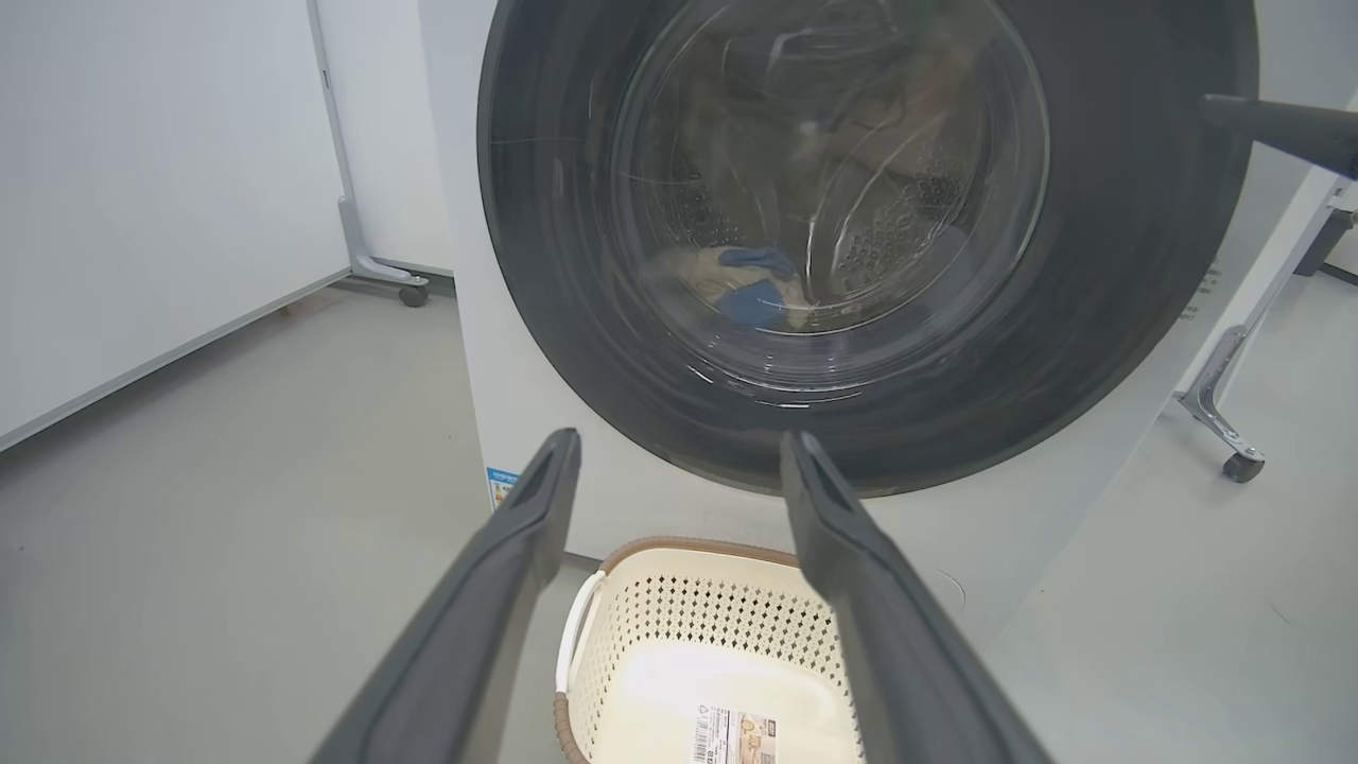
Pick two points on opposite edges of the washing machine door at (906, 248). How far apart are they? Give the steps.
True span ≈ 45.9 cm
Endpoints: (493, 248), (1217, 248)
Span in the image = 1217 - 493 = 724 px
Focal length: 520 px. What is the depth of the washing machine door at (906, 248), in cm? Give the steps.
Depth = focal length * true span / span in the image = 520 * 45.9 / 724 = 33.0 cm
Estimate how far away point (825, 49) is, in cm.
35.5
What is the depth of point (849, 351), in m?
0.451
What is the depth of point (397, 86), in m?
1.035
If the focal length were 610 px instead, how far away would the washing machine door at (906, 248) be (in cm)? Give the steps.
Depth = focal length * true span / span in the image = 610 * 45.9 / 724 = 38.7 cm
